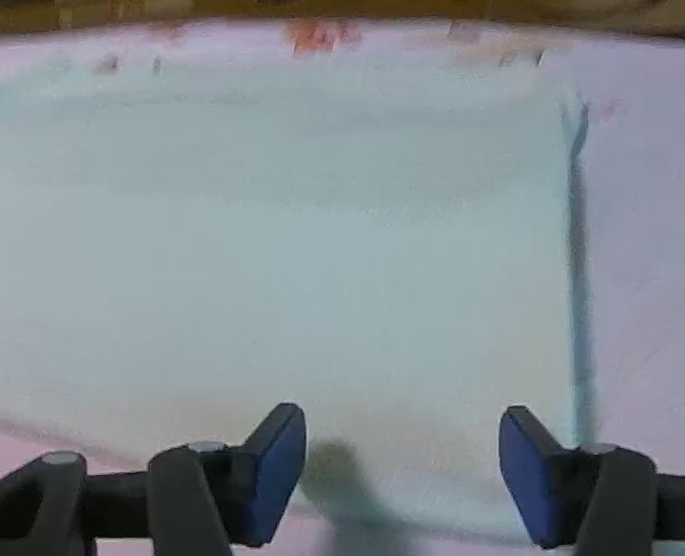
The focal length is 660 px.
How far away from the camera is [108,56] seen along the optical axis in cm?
46.5

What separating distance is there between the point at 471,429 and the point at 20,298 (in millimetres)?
172

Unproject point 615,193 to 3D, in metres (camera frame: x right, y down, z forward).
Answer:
(0.115, -0.036, 0.261)

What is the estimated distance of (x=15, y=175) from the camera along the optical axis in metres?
0.313

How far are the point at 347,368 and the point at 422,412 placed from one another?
2.8 centimetres

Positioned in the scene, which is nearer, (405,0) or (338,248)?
(338,248)

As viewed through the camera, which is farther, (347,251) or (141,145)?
(141,145)

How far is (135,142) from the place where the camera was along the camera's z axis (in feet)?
1.079

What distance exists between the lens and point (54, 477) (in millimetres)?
85

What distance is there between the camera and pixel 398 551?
146mm

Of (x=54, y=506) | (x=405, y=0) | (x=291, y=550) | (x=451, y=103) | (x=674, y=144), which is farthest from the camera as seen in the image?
(x=405, y=0)

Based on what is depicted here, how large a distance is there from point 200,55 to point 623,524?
0.437 meters

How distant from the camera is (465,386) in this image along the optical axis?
0.608 ft

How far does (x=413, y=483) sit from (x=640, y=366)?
0.266 ft

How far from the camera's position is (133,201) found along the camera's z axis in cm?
28.1

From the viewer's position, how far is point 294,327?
8.26 inches

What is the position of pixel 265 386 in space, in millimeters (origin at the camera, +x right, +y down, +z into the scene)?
(-23, 32, 191)

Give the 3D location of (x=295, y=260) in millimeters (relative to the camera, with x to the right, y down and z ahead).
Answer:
(-17, -6, 237)

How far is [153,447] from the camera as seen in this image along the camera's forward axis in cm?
17.5

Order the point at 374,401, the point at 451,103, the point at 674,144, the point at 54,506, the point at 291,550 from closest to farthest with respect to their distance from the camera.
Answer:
1. the point at 54,506
2. the point at 291,550
3. the point at 374,401
4. the point at 674,144
5. the point at 451,103

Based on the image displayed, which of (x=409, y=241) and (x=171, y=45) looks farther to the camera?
(x=171, y=45)

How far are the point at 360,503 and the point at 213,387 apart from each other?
60 mm

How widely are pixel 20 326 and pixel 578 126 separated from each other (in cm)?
26.9
